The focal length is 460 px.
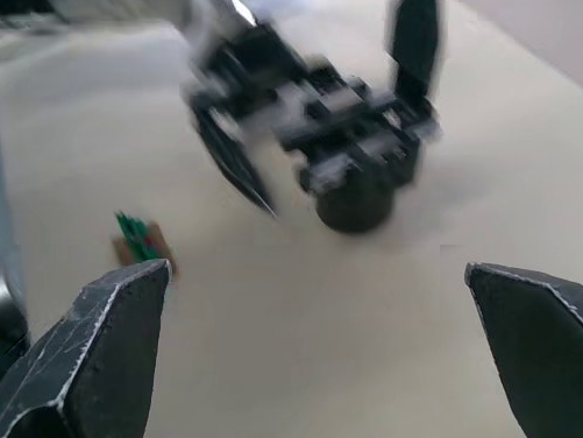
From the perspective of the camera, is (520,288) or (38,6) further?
(38,6)

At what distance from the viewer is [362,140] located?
218 millimetres

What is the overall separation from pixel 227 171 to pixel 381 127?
3.34 inches

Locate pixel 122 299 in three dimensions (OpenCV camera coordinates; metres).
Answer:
(-0.028, 0.014, 0.076)

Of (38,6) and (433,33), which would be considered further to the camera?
(38,6)

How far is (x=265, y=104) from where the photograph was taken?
24.8 centimetres

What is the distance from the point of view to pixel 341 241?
0.25 m

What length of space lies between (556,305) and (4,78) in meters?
0.45

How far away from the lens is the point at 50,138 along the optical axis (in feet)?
1.10

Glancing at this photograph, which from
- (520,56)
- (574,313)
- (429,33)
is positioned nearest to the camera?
(574,313)

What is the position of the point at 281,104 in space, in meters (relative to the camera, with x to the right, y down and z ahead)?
(-0.006, -0.063, 0.249)

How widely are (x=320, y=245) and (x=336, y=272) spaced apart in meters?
0.02

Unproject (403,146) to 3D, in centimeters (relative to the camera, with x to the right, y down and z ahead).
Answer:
(5.2, -3.4, 21.4)

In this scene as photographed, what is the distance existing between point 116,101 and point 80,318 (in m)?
0.32

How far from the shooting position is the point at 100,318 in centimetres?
6.8

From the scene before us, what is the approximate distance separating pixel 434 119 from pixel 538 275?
0.15m

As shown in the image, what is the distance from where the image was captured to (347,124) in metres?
0.22

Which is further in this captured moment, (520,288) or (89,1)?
(89,1)

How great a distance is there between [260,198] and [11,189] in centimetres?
18.3

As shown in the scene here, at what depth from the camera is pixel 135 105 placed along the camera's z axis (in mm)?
350

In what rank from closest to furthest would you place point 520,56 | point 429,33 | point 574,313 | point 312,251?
1. point 574,313
2. point 429,33
3. point 312,251
4. point 520,56

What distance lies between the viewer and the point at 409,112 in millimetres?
219

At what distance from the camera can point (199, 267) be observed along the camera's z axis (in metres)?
0.25
